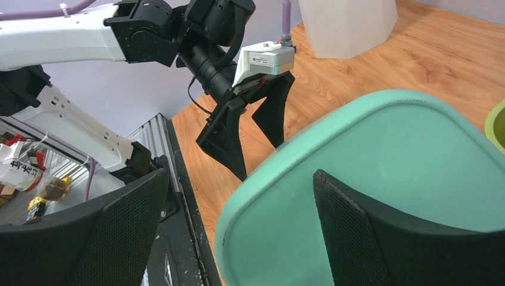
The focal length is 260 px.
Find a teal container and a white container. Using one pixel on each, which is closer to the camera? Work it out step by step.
Teal container: pixel (395, 144), depth: about 14.2 cm
White container: pixel (349, 25), depth: about 55.3 cm
Compare the depths: 14.2 < 55.3
Closer: teal container
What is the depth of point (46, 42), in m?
0.316
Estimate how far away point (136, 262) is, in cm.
10.9
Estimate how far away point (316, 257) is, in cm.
16.0
